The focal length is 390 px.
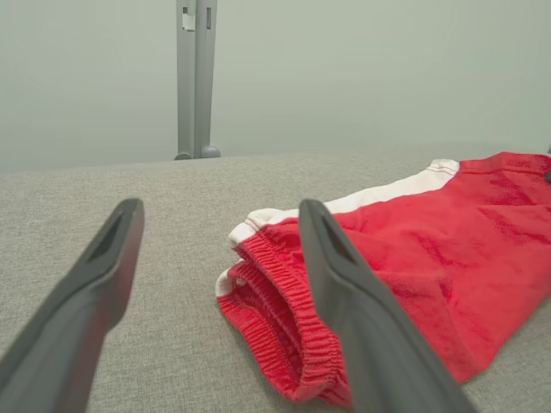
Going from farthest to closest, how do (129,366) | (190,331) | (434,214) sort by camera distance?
(434,214)
(190,331)
(129,366)

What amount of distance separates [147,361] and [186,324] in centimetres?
3.3

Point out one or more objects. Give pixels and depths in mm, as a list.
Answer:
- metal post [187, 35]: 650 mm
- garment [456, 252]: 318 mm

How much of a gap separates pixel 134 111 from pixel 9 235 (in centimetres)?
44.8

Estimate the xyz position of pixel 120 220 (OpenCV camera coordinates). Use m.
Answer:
(-0.038, 0.003, 0.092)

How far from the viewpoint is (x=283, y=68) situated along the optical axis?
758mm

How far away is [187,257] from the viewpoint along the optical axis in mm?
286

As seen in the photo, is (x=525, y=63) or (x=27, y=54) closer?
(x=27, y=54)

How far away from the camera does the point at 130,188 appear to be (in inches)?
14.41

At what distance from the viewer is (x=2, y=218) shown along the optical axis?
0.294 m

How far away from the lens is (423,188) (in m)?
0.402

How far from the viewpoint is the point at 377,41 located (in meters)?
0.801

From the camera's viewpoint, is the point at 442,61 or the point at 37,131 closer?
the point at 37,131

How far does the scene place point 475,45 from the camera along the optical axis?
892 mm

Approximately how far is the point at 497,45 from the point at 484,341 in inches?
33.80

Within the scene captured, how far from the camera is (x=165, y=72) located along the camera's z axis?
66.4 cm

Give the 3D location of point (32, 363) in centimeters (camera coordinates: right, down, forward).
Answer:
(-3.7, 2.5, 5.6)

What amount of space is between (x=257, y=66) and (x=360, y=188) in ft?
1.373
